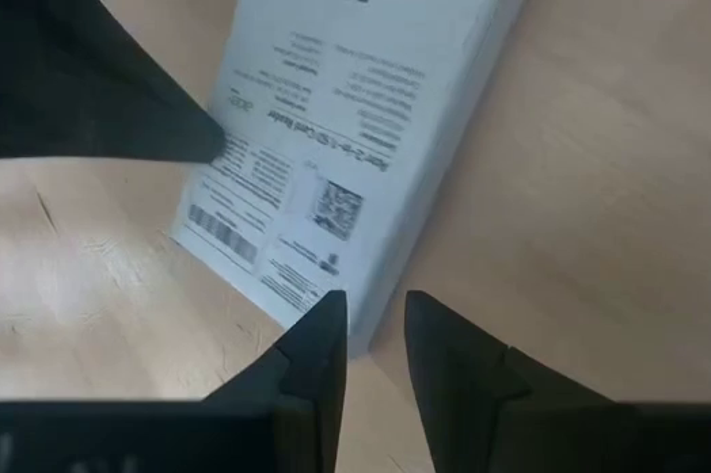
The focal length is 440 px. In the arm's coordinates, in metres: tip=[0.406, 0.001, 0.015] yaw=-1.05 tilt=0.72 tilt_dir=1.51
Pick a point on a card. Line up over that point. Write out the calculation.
Card: pixel (365, 331)
Where the gripper would land: (418, 306)
Offset right in the picture ~ -0.014 m
Offset up in the picture ~ -0.008 m
Picture right, in the arm's axes = (cos(yaw), sin(yaw)) = (cos(-1.05), sin(-1.05)) = (0.498, -0.867)
Picture up, in the arm's axes = (-sin(yaw), cos(yaw)) = (0.867, 0.498)
Move = offset right * picture right + offset up * picture up = -0.014 * (0.498, -0.867) + (-0.008) * (0.867, 0.498) = (-0.014, 0.008) m
Goal = tip + move = (0.406, 0.001) + (-0.014, 0.008) = (0.392, 0.009) m
Distance to move = sqrt((-0.014)**2 + 0.008**2) = 0.016 m
Already lined up (within 0.02 m)? 0.016 < 0.02, so yes
